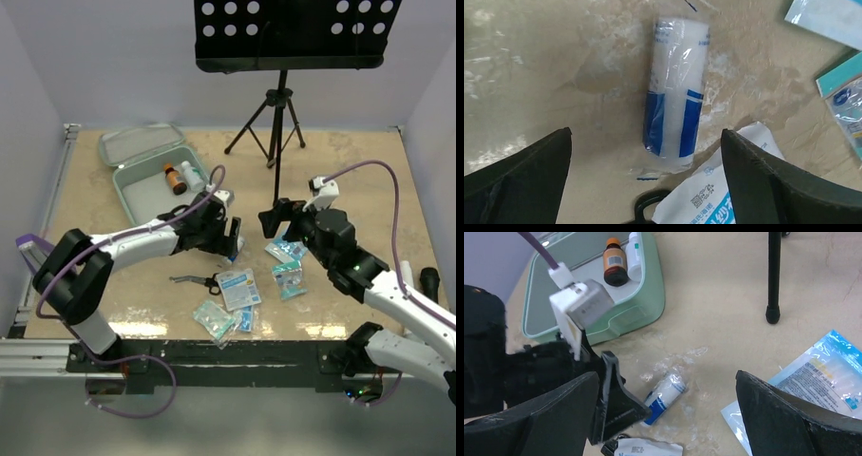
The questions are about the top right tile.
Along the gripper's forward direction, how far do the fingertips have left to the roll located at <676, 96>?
About 2.1 cm
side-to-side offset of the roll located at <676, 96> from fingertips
1.6 cm to the right
